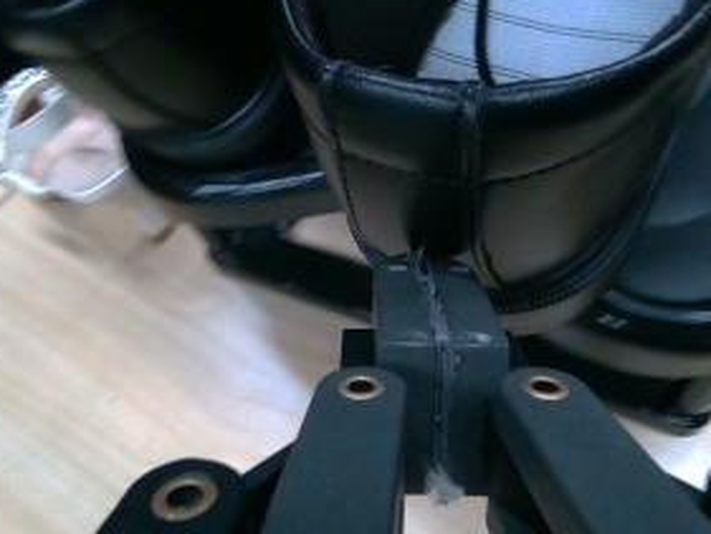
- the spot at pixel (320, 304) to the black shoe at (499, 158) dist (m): 0.229
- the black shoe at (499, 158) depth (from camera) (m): 0.078
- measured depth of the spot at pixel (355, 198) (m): 0.102
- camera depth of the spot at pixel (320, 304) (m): 0.300
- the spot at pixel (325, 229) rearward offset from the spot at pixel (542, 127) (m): 0.254
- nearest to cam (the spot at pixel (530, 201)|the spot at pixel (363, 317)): spot at pixel (530, 201)
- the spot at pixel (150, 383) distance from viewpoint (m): 0.301
